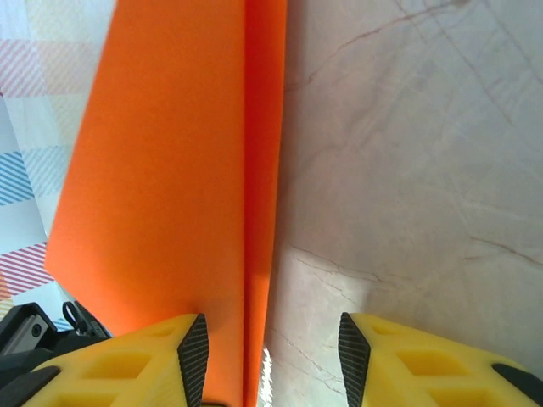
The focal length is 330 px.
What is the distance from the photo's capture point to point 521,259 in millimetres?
62

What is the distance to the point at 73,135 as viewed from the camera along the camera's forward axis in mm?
268

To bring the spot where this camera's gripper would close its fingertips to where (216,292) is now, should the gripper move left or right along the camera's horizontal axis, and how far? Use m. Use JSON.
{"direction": "left", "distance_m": 0.017}

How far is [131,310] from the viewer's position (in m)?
0.104

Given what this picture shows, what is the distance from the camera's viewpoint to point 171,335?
0.076m

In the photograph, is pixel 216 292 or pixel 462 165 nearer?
pixel 462 165

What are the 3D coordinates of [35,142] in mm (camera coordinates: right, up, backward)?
(-286, 76, -406)

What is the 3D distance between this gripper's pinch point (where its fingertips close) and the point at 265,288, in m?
0.022

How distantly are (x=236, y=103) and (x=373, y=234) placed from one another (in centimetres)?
4.9

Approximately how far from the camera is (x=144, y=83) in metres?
0.084

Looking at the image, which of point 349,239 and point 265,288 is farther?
point 265,288

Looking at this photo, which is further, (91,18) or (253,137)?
(91,18)

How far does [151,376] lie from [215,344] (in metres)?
0.051

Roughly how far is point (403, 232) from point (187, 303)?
0.066 m

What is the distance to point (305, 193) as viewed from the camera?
98mm

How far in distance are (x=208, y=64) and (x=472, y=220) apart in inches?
2.76

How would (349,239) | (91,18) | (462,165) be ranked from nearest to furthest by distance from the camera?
(462,165)
(349,239)
(91,18)

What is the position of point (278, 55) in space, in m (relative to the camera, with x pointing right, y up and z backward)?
(0.003, 0.039, -0.087)

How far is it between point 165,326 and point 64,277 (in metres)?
0.041

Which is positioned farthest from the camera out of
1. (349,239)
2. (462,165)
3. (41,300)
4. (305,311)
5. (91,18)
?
(41,300)

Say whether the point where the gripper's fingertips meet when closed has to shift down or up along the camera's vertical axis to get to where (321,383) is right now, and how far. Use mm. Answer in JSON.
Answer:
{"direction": "down", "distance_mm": 29}

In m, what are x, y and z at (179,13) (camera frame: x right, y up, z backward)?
(-0.021, 0.046, -0.080)

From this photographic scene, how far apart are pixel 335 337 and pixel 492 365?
1.97 inches

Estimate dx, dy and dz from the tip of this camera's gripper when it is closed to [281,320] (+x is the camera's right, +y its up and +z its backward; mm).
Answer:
(4, -8, -33)

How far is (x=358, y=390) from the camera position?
0.075 meters

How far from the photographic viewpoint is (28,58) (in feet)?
1.010

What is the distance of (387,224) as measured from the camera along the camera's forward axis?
0.081 meters
